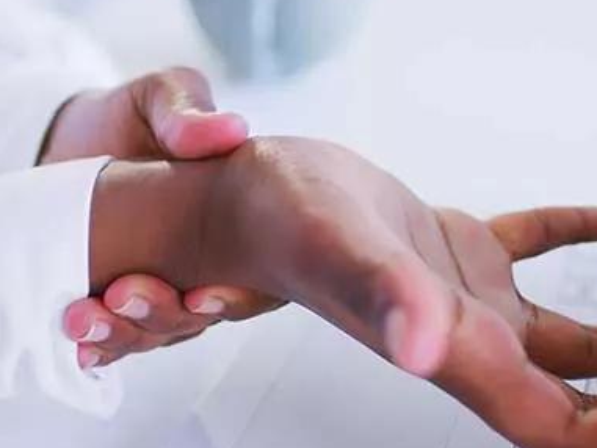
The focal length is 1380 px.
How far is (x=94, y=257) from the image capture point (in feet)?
1.60

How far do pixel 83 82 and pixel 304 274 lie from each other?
296 millimetres

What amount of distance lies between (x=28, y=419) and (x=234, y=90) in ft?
1.19

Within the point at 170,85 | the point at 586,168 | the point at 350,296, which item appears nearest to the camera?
the point at 350,296

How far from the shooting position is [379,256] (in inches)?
15.6

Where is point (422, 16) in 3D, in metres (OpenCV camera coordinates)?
(0.09, -0.15, 0.98)

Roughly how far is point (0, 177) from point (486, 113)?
0.40 meters

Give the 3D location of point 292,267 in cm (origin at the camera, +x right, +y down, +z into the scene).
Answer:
(0, 1, 43)

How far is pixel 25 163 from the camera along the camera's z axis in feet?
2.14

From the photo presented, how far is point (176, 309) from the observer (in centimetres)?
49

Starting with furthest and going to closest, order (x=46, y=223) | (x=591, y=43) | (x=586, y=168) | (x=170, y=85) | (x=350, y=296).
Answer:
(x=591, y=43) → (x=586, y=168) → (x=170, y=85) → (x=46, y=223) → (x=350, y=296)

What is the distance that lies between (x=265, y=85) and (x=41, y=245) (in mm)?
402

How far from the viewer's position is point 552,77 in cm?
87

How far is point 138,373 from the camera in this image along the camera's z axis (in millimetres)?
568

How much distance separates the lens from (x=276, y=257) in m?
0.44

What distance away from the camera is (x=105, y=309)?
478mm

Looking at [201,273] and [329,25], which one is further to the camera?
[329,25]

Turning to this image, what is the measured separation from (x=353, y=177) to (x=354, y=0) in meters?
0.39

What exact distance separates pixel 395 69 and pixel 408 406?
0.40 m

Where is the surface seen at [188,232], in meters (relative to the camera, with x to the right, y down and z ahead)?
(-0.04, 0.00, 0.49)

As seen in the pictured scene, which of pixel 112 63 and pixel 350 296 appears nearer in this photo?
pixel 350 296

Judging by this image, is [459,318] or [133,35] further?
[133,35]

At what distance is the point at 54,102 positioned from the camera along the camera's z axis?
0.66m
